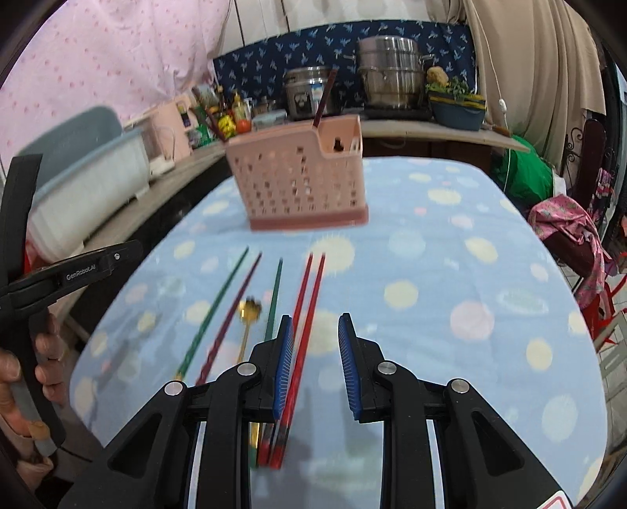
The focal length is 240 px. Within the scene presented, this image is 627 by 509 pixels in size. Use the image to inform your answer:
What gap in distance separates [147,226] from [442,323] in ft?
2.78

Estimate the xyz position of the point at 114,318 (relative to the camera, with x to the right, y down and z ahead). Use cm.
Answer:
(-31.8, 8.7, 28.0)

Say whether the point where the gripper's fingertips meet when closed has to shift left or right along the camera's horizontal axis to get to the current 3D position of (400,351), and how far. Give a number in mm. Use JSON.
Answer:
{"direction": "right", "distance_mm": 73}

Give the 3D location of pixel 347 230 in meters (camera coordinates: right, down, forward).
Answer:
(0.045, -0.046, 0.334)

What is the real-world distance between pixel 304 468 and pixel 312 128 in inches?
13.23

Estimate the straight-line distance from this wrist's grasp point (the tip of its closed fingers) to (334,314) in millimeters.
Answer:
109

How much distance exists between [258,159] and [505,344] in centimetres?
35.4

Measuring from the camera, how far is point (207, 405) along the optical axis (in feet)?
0.20

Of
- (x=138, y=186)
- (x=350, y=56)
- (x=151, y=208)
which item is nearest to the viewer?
(x=151, y=208)

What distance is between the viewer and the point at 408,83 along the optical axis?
0.70 m

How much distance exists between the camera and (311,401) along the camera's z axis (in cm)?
17.4

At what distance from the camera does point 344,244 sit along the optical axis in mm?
313

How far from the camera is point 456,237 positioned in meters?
0.28

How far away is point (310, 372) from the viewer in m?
0.19

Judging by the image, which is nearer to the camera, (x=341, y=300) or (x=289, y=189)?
(x=341, y=300)

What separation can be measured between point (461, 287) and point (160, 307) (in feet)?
1.23

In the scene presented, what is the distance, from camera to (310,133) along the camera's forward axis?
260 mm

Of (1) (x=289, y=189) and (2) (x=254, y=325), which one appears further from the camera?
(1) (x=289, y=189)

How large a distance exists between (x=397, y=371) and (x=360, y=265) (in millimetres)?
213

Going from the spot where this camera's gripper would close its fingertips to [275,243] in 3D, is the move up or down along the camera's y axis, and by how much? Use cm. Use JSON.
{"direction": "up", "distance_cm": 6.5}

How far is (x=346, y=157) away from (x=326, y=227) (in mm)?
105

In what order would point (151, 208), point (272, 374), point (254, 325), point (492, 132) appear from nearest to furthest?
point (272, 374), point (254, 325), point (151, 208), point (492, 132)

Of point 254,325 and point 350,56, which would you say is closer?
point 254,325

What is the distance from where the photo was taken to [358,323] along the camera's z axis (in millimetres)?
222

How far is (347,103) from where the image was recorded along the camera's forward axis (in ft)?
3.71

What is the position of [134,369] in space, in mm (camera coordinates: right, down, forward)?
(-217, 128, 210)

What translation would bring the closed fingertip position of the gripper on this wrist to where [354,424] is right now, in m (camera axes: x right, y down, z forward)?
(0.029, 0.086, 0.024)
